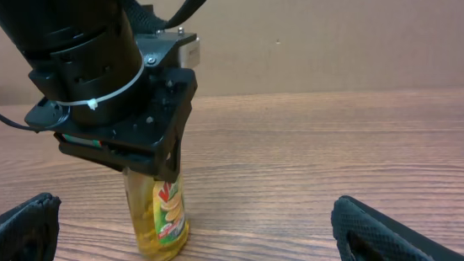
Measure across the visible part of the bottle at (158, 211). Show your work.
Real size ~ 4.9 cm
Edges: (132, 216), (183, 208)
Size in pixels = sqrt((183 - 132)**2 + (216 - 208)**2) = 52 px
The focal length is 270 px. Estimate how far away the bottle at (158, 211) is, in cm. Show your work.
Distance from the camera = focal length * real size / size in pixels = 270 * 4.9 / 52 = 25.4 cm
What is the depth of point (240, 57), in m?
0.60
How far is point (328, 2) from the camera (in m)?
0.51
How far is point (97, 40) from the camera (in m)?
0.13
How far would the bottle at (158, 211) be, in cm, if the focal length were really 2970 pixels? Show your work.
Distance from the camera = focal length * real size / size in pixels = 2970 * 4.9 / 52 = 279.9 cm
